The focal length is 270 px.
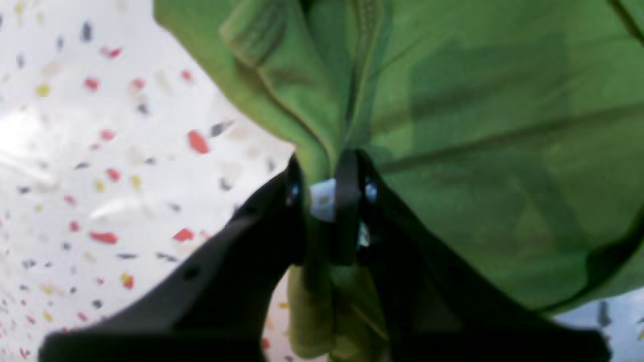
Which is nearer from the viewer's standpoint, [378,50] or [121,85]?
[378,50]

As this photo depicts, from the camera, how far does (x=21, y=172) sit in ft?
0.537

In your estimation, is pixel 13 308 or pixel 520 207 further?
pixel 13 308

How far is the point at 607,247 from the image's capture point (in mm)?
116

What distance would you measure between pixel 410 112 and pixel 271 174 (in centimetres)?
7.2

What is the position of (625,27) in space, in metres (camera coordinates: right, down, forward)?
(0.113, -0.059, 0.100)

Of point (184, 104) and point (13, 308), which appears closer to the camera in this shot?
point (184, 104)

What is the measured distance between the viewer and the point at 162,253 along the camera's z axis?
16.8 cm

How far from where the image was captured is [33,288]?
0.203 meters

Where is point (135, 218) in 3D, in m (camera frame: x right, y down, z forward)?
(-0.115, 0.021, 0.163)

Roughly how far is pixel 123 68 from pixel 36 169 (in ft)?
0.311

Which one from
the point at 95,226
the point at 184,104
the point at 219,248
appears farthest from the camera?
the point at 95,226

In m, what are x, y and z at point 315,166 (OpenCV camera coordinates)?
(-0.004, -0.007, 0.103)

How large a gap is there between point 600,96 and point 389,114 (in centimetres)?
7.9

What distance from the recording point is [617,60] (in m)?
0.100

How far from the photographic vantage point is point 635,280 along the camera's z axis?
114 millimetres

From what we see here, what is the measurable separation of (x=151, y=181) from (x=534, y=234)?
193 mm

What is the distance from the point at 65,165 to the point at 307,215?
0.158 meters

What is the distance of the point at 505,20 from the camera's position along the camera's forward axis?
0.331ft

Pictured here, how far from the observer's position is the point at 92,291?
0.193 meters

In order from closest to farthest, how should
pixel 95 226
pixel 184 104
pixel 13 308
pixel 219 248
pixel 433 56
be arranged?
1. pixel 219 248
2. pixel 433 56
3. pixel 184 104
4. pixel 95 226
5. pixel 13 308

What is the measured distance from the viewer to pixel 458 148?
0.378ft

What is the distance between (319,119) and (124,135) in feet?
0.367
